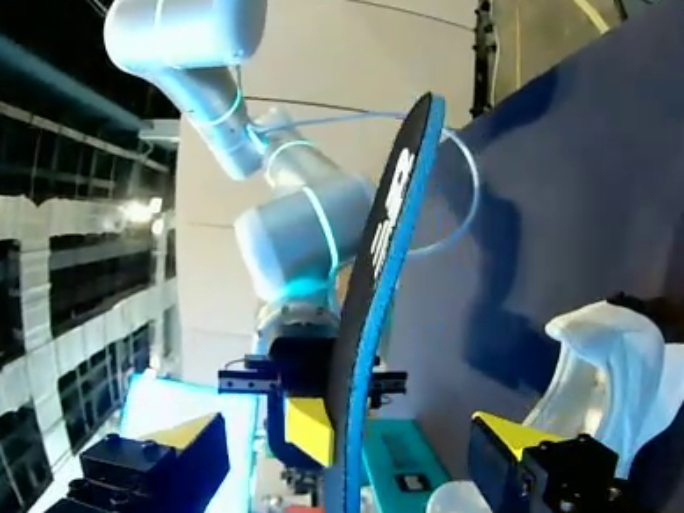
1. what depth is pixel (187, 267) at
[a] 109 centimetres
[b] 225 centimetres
[b]
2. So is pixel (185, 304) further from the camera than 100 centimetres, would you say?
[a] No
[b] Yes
[b]
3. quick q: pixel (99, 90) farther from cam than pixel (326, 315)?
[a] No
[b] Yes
[b]
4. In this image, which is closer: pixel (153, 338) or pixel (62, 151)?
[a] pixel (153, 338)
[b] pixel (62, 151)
[b]
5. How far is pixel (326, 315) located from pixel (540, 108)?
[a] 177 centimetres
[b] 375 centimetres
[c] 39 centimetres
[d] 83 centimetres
[c]
